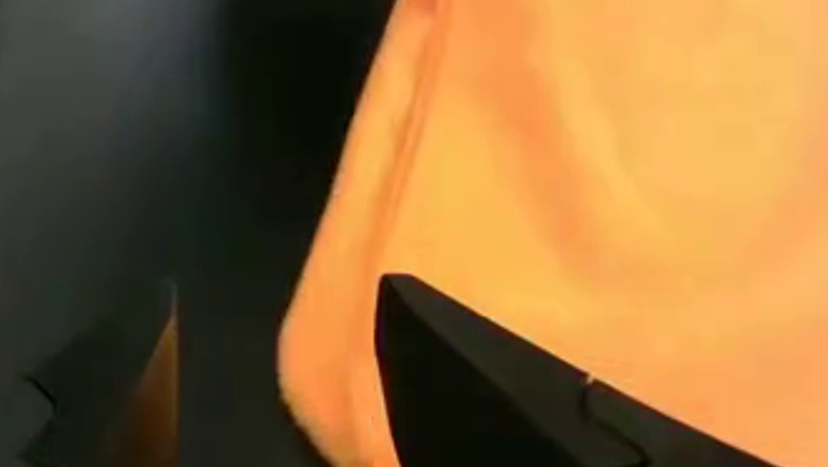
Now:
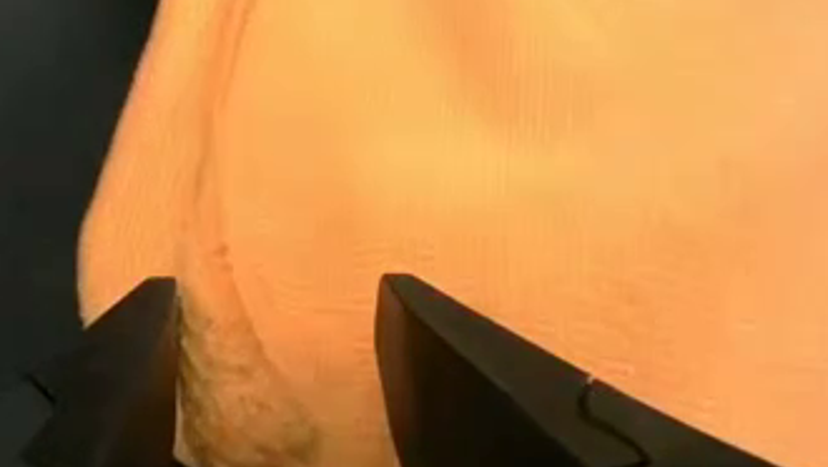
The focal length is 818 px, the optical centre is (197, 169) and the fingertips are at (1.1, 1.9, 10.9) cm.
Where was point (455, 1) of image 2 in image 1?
[554, 191]
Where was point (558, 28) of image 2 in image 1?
[640, 219]
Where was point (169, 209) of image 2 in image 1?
[341, 324]
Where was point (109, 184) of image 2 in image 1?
[300, 310]
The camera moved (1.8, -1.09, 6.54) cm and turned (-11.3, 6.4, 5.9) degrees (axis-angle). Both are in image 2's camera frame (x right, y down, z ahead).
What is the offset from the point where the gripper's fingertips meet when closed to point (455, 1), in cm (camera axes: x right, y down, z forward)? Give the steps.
Same point in image 1: (554, 191)
Lens distortion: small
Without the rotation = (554, 191) rotated by (11.3, -6.4, -5.9) degrees = (447, -1)
Shift in x = 447 - 455 = -8 px, too small to triangulate
Depth ≈ 16.2 cm
Right of the camera = (x - centre x) · depth / focal length = (455 - 197) · 16.2 / 818 = 5.1 cm
Down from the camera = (y - centre y) · depth / focal length = (1 - 169) · 16.2 / 818 = -3.3 cm
Offset = (right, down, depth) - fingertips = (5.1, -3.3, 16.2) - (1.1, 1.9, 10.9) = (4.0, -5.2, 5.3) cm
Between the fingers? no
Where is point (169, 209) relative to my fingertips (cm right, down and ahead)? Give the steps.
Same point in image 1: (341, 324)
Lens distortion: small
Without the rotation = (341, 324) rotated by (11.3, -6.4, -5.9) degrees = (253, 150)
Shift in x = 253 - 169 = 84 px
Pixels from centre = 253 - 197 = 56 px
Depth = (focal length · move right - pixels from centre · move ahead) / shift = (818 · 1.8 - 56 · 6.54) / 84 = (1472.4 - 366.24) / 84 = 1106.16 / 84 = 13.2 cm
Right of the camera = (x - centre x) · depth / focal length = (169 - 197) · 13.2 / 818 = -0.5 cm
Down from the camera = (y - centre y) · depth / focal length = (209 - 169) · 13.2 / 818 = 0.6 cm
Offset = (right, down, depth) - fingertips = (-0.5, 0.6, 13.2) - (1.1, 1.9, 10.9) = (-1.6, -1.3, 2.3) cm
Between the fingers? no
